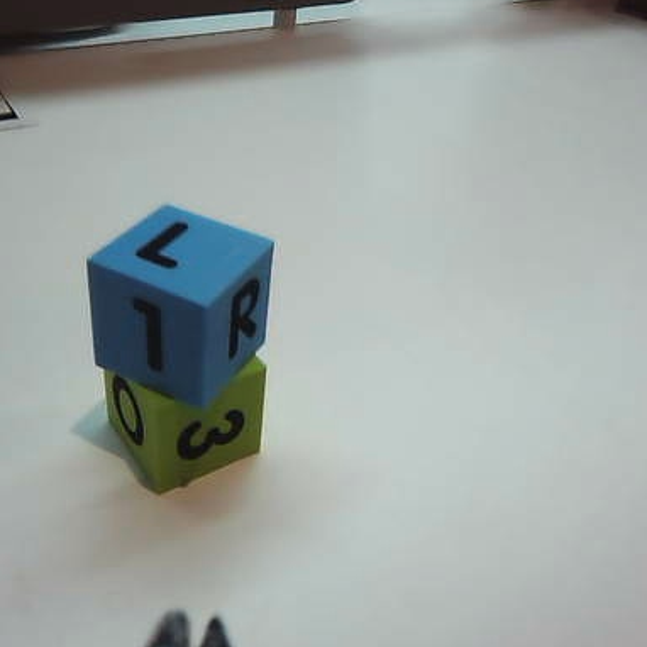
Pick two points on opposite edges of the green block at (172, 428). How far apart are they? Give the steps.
True size ≈ 6.3 cm
Edges: (117, 433), (261, 420)
Size in the image = √((261 − 117)² + (433 − 420)²) = 145 px
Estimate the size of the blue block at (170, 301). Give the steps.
True size ≈ 7.3 cm
Edges: (89, 275), (264, 333)
Size in the image = √((264 − 89)² + (333 − 275)²) = 184 px
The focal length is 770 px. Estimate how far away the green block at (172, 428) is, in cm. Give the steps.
Depth = focal length × true size / size in the image = 770 × 6.3 / 145 = 33.5 cm
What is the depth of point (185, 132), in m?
0.596
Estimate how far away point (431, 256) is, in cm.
47.8
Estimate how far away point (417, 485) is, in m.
0.330
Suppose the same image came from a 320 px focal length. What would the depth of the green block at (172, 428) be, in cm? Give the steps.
Depth = focal length × true size / size in the image = 320 × 6.3 / 145 = 13.9 cm
